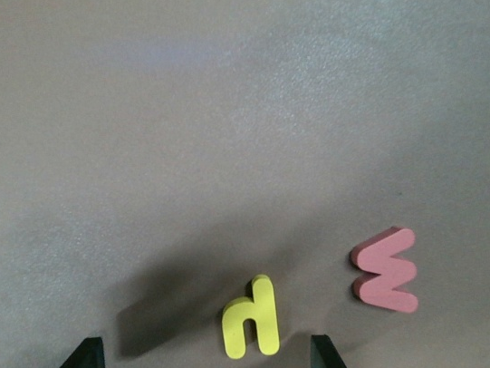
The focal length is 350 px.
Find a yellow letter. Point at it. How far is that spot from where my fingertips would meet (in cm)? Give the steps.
Where the fingertips would meet: at (208, 341), depth ≈ 16.4 cm
Yellow letter: at (258, 309), depth ≈ 14.7 cm
Forward = object depth − fingertip depth = 14.7 − 16.4 = -1.7 cm
Right of the fingertips ≈ 2.2 cm
Down from the fingertips ≈ -1.9 cm
Total distance = √(forward² + right² + down²) = √((-1.7)² + 2.2² + (-1.9)²) = 3.4 cm
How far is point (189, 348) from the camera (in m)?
0.156
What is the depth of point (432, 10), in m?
0.137
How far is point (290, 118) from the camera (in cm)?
14.3
